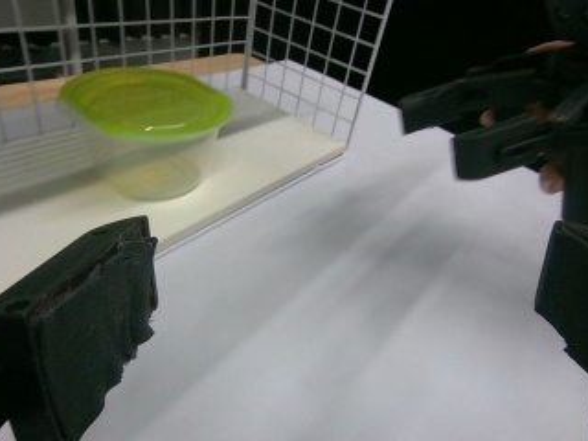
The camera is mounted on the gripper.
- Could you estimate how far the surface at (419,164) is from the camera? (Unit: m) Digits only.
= 0.454
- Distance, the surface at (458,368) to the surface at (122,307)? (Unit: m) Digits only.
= 0.229
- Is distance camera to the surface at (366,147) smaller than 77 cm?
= yes
